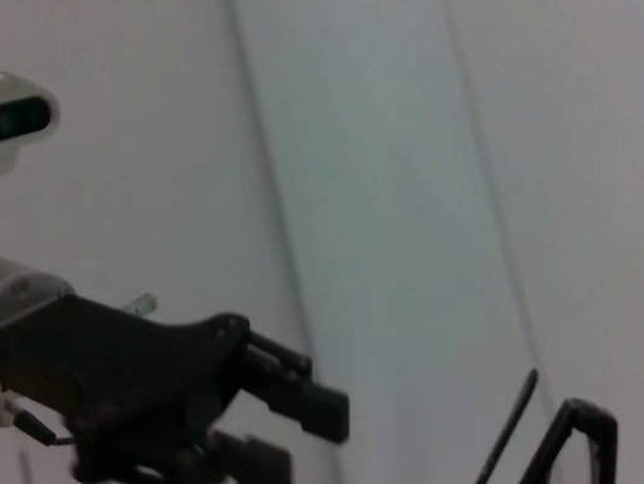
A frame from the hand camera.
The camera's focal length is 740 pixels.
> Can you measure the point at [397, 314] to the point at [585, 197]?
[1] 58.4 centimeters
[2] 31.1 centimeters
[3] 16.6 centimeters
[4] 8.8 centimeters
[2]
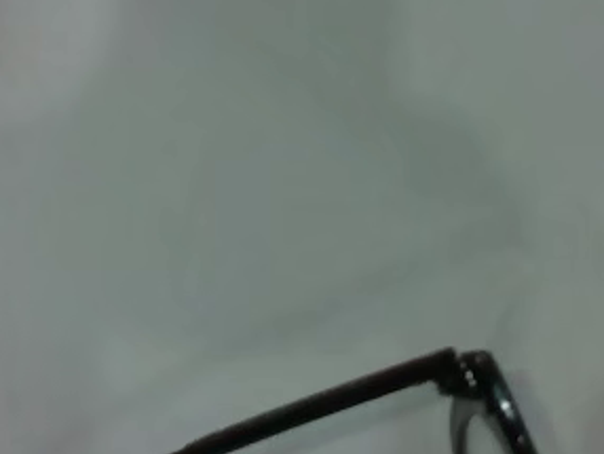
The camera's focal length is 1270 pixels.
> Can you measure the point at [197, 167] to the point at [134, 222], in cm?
1.5 centimeters
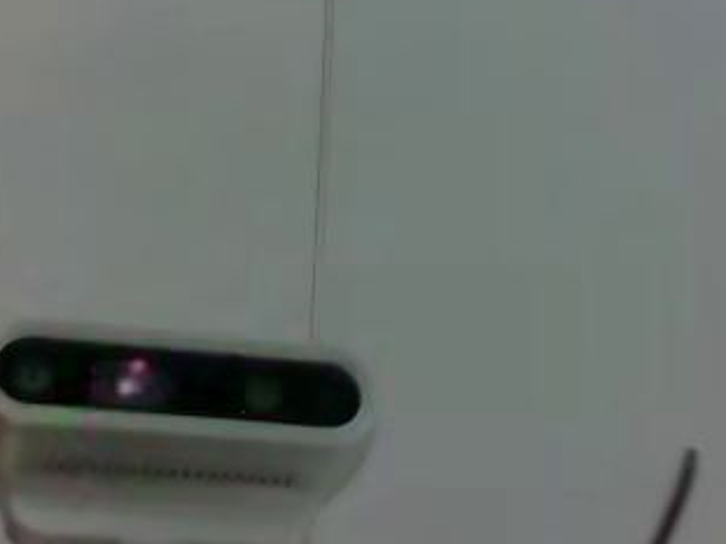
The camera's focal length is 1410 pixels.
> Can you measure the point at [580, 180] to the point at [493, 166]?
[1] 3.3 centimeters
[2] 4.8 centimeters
[2]
